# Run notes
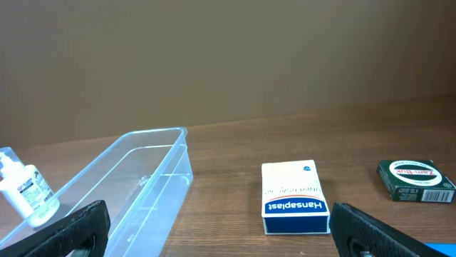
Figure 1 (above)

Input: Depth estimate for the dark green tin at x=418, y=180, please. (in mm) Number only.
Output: 299
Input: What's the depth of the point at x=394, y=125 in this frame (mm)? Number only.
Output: 470
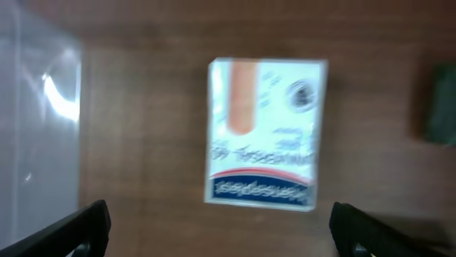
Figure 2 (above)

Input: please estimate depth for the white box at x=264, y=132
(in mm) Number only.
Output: 167
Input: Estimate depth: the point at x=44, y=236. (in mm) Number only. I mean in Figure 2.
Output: 63
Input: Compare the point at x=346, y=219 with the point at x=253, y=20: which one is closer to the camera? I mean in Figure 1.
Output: point at x=346, y=219
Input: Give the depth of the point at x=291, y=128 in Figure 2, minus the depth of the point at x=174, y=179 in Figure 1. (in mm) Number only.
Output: -184
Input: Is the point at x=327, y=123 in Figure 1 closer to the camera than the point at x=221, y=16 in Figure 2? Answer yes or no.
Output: No
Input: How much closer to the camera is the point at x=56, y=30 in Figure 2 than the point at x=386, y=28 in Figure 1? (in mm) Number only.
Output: 253
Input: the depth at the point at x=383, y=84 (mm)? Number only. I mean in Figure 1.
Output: 533
